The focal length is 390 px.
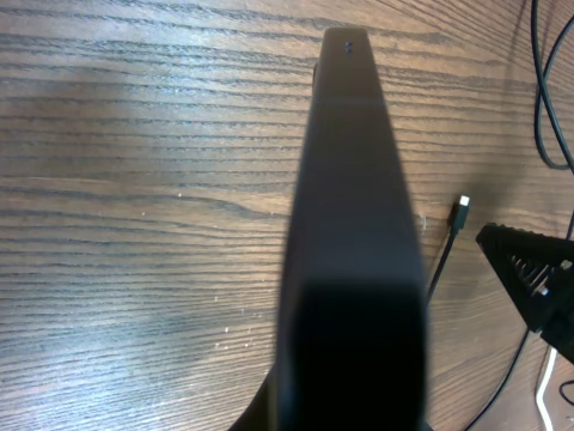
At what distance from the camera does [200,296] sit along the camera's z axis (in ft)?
0.732

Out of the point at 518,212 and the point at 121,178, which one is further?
the point at 518,212

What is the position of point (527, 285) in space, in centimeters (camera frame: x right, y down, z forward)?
(16.5, 4.8, 25.2)

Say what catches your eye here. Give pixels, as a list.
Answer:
- phone [350, 205]

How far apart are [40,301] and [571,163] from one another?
1.523 ft

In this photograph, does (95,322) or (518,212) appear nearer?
(95,322)

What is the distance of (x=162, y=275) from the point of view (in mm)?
210

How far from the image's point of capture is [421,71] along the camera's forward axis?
261 mm

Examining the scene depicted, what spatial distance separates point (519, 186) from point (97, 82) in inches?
14.12

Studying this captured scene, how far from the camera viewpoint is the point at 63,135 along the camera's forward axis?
6.80 inches

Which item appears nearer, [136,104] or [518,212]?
[136,104]

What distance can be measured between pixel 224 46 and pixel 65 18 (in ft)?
0.219

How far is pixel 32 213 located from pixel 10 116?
41 millimetres

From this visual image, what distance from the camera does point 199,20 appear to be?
187 millimetres

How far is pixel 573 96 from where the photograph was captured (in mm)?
367

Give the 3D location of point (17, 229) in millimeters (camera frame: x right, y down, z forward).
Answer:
(-115, 6, 173)

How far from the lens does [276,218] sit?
235 millimetres

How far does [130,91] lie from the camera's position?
0.181 meters
